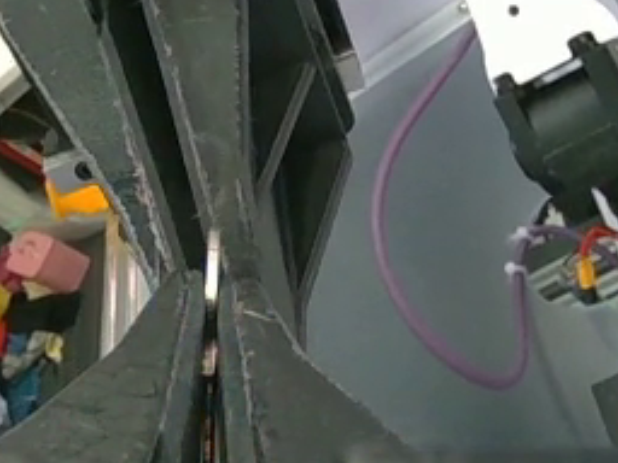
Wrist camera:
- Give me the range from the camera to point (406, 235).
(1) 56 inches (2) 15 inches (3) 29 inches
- (3)
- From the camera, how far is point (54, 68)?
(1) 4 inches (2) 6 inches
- (2)
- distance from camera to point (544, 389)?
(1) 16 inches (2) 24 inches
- (2)
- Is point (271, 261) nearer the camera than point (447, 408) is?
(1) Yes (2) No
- (1)
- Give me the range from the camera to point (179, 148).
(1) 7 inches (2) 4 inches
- (1)
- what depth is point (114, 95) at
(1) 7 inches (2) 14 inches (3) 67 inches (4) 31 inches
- (1)
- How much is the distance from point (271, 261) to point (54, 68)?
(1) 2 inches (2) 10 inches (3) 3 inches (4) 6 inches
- (1)
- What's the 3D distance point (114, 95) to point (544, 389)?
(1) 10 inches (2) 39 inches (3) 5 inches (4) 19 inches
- (4)
